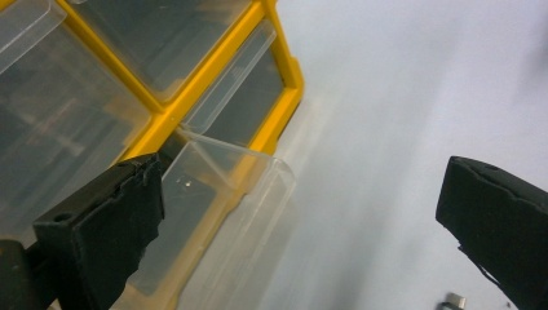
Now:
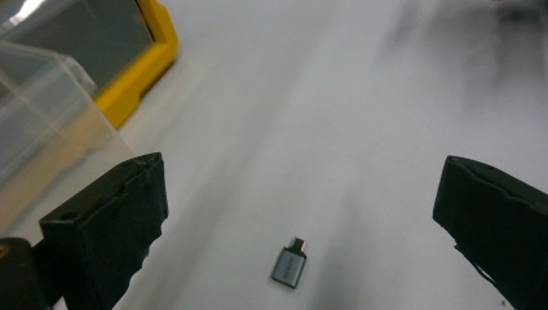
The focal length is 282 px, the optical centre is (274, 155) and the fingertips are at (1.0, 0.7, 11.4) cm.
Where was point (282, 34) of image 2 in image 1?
[402, 64]
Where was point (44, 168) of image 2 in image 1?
[217, 212]
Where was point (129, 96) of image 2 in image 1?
[272, 139]
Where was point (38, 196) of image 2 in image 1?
[213, 235]
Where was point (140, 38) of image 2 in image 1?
[275, 86]
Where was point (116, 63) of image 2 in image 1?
[261, 113]
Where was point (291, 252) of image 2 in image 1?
[449, 307]
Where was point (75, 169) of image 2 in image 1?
[233, 211]
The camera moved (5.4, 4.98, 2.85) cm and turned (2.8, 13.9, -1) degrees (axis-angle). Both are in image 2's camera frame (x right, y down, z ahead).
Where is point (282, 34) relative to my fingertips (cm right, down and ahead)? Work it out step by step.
In image 1: (402, 64)
Lens distortion: small
With the camera's turn undone = (402, 64) rotated by (-2.8, -13.9, 1) degrees = (326, 87)
Shift in y = 87 − 34 = 53 px
Pixels from centre = 87 − 155 = -68 px
Depth = (focal length × move down − pixels from centre × move ahead) ÷ shift = (282 × 4.98 − (-68) × 2.85) ÷ 53 = (1404.36 − (-193.8)) ÷ 53 = 1598.16 ÷ 53 = 30.2 cm
Right of the camera = (x − centre x) × depth ÷ focal length = (282 − 274) × 30.2 ÷ 282 = 0.9 cm
Down from the camera = (y − centre y) × depth ÷ focal length = (34 − 155) × 30.2 ÷ 282 = -13.0 cm
Offset = (right, down, depth) − fingertips = (0.9, -13.0, 30.2) − (1.0, 0.7, 11.4) = (-0.1, -13.7, 18.8) cm
Between the fingers? no
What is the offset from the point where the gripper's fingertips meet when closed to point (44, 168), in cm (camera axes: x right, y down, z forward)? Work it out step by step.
In image 1: (217, 212)
Lens distortion: small
With the camera's turn undone = (217, 212) rotated by (-2.8, -13.9, 1) degrees = (138, 230)
Shift in x = 138 − 44 = 94 px
Pixels from centre = 138 − 274 = -136 px
Depth = (focal length × move right − pixels from centre × move ahead) ÷ shift = (282 × 5.4 − (-136) × 2.85) ÷ 94 = (1522.8 − (-387.6)) ÷ 94 = 1910.4 ÷ 94 = 20.3 cm
Right of the camera ≈ -16.7 cm
Down from the camera ≈ 1.0 cm
Offset = (right, down, depth) − fingertips = (-16.7, 1.0, 20.3) − (1.0, 0.7, 11.4) = (-17.7, 0.3, 8.9) cm
Between the fingers? no
